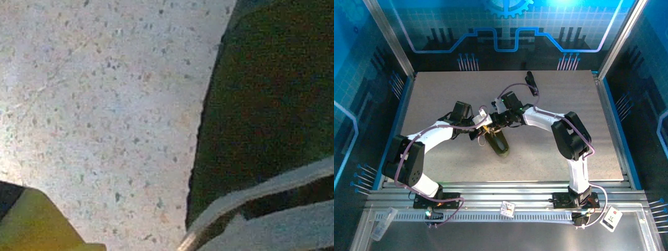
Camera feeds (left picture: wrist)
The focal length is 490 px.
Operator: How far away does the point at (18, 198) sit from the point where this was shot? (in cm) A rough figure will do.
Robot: I'd say 11 cm.
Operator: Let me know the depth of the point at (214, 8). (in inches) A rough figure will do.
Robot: It's about 7 in away.
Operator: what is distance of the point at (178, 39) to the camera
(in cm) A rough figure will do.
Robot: Roughly 20 cm.
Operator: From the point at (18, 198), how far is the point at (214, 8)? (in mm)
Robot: ~109 mm
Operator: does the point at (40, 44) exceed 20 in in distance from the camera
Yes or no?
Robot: no
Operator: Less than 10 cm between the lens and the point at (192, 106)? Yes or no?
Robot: no
